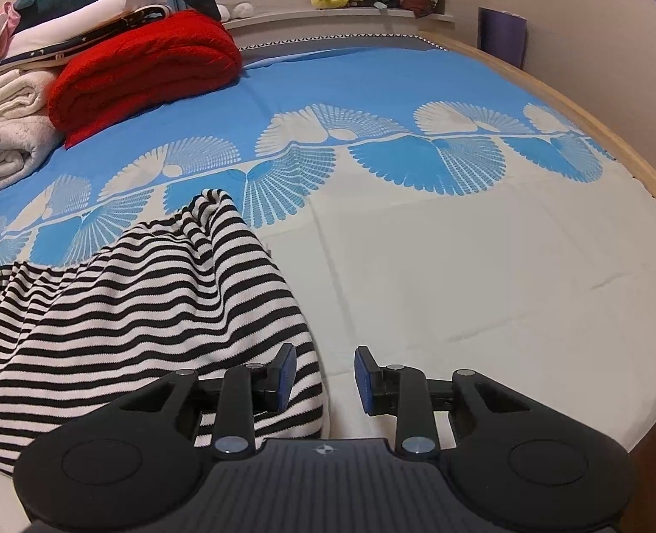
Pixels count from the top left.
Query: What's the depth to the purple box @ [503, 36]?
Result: around 89.0 cm
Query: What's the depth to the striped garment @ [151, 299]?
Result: around 23.3 cm
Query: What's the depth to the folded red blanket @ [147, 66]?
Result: around 59.0 cm
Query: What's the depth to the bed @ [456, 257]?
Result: around 32.0 cm
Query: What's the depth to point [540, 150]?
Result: around 47.4 cm
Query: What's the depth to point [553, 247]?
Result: around 32.4 cm
